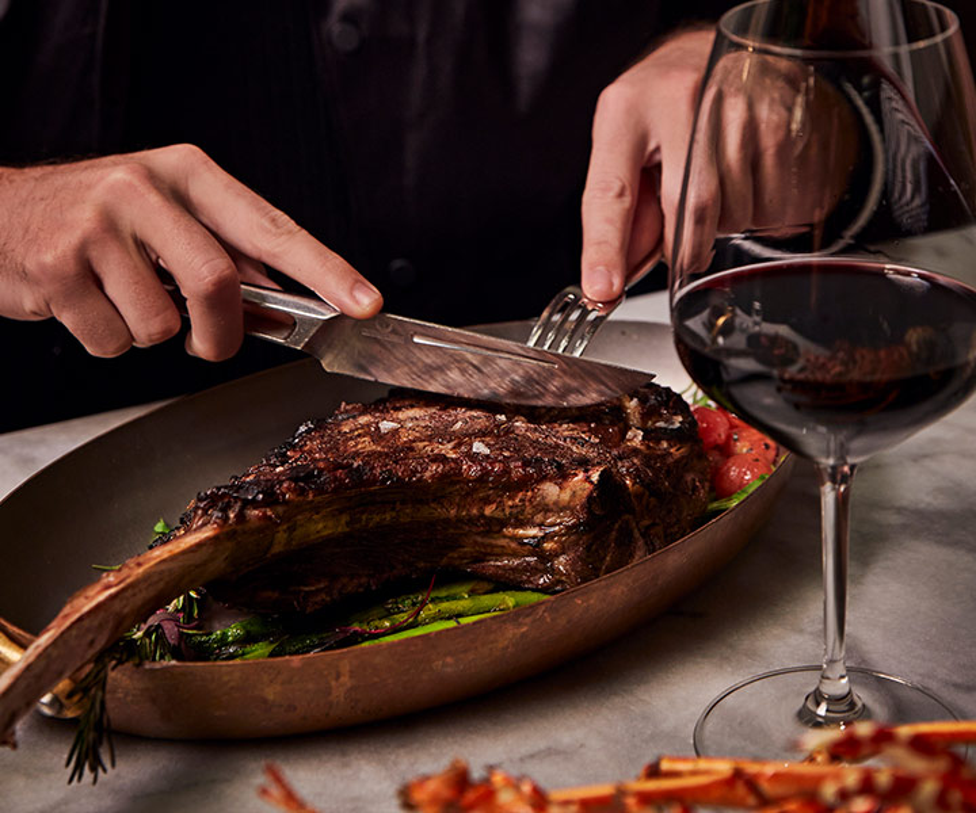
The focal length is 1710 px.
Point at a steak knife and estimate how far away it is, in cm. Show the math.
Pixel: (433, 352)
Endpoints: (246, 316), (648, 381)
Span in the image = √((648 − 246)² + (381 − 316)²) = 407 px
Physical span ≈ 16.0 cm
Depth = focal length × physical span ÷ span in the image = 1710 × 16.0 ÷ 407 = 67.2 cm
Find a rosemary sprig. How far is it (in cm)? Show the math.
Pixel: (107, 660)
Endpoints: (68, 783), (191, 590)
Span in the image = √((191 − 68)² + (783 − 590)²) = 229 px
Physical span ≈ 7.4 cm
Depth = focal length × physical span ÷ span in the image = 1710 × 7.4 ÷ 229 = 55.3 cm
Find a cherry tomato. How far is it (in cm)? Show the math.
Pixel: (738, 473)
Endpoints: (712, 487), (763, 460)
Span in the image = √((763 − 712)² + (487 − 460)²) = 58 px
Physical span ≈ 2.4 cm
Depth = focal length × physical span ÷ span in the image = 1710 × 2.4 ÷ 58 = 70.8 cm
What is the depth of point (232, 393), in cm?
74.9
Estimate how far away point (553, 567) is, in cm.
61.4
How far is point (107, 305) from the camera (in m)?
0.70
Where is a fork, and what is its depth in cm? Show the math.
Pixel: (580, 315)
Endpoints: (529, 346), (660, 255)
Span in the image = √((660 − 529)² + (346 − 255)²) = 160 px
Physical span ≈ 6.7 cm
Depth = focal length × physical span ÷ span in the image = 1710 × 6.7 ÷ 160 = 71.6 cm
